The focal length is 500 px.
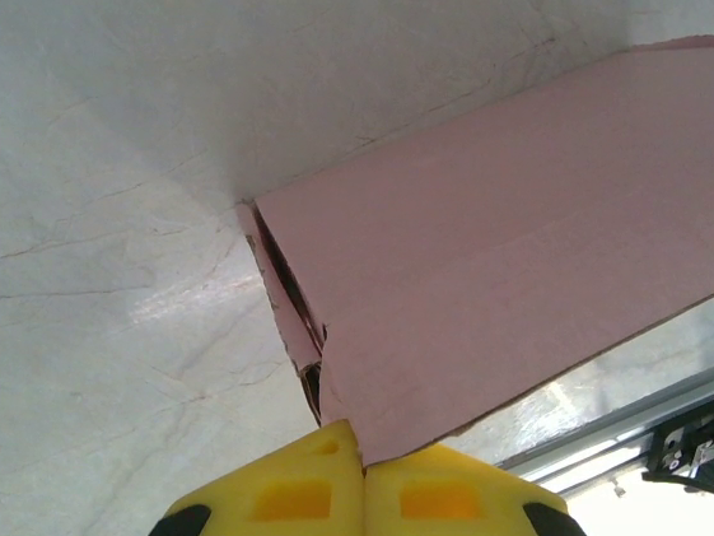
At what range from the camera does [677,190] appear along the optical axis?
0.119m

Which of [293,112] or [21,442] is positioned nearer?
[293,112]

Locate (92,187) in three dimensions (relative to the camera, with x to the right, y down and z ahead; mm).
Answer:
(-100, -30, 187)

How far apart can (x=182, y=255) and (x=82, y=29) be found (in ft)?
0.293

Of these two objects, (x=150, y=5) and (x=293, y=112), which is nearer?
(x=150, y=5)

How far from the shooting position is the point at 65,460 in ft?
0.777

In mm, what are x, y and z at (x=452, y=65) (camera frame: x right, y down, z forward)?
(41, -87, 213)

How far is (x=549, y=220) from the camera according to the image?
0.407 ft

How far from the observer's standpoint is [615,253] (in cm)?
10.7

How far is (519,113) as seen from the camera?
202mm

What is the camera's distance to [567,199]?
0.427 ft

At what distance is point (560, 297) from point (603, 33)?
0.191 m

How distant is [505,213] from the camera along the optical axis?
0.438ft

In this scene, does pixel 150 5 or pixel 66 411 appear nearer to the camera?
pixel 150 5

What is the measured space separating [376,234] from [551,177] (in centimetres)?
5.3

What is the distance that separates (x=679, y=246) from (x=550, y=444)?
314 millimetres

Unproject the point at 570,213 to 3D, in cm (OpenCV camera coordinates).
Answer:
(5.4, -1.4, 12.4)

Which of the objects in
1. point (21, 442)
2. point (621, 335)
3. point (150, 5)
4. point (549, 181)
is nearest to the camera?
point (621, 335)

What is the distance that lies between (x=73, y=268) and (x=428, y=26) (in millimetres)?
173

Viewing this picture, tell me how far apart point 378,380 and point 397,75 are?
6.02 inches

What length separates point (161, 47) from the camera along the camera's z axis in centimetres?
17.4

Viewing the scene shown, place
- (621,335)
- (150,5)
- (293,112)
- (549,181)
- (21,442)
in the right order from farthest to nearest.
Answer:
(21,442), (293,112), (150,5), (549,181), (621,335)

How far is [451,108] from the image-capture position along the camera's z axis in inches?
8.75
